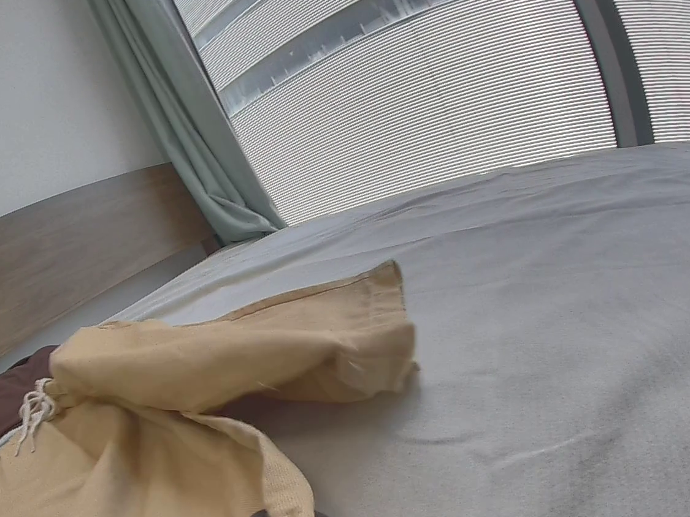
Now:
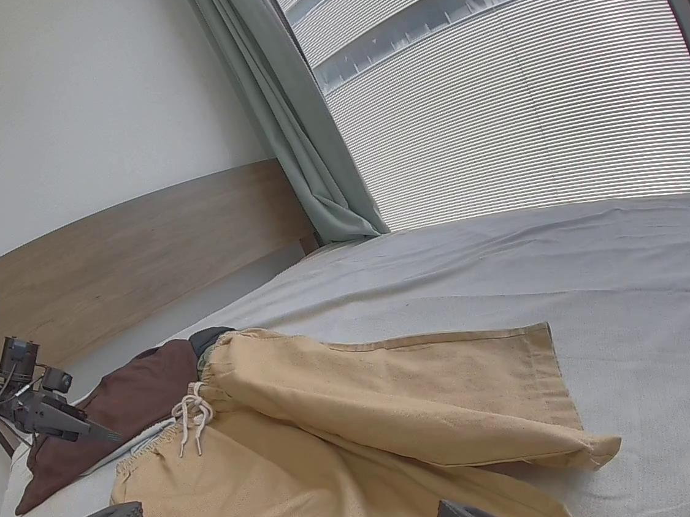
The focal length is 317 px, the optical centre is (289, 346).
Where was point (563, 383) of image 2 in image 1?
[405, 316]
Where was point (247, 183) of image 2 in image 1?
[141, 188]
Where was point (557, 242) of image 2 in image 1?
[437, 205]
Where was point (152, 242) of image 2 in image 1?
[40, 252]
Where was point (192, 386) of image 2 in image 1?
[38, 383]
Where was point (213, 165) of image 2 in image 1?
[107, 171]
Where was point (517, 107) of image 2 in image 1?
[405, 92]
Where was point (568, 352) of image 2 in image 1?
[420, 287]
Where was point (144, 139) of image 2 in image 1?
[35, 148]
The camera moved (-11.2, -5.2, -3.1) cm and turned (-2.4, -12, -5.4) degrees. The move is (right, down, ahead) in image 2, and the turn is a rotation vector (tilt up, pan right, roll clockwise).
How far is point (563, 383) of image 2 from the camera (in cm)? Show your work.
In image 1: (405, 316)
Lens distortion: too large to triangulate
Depth: about 21.7 cm
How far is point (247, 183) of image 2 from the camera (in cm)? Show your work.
In image 1: (141, 188)
Lens distortion: too large to triangulate
Depth: about 122.9 cm
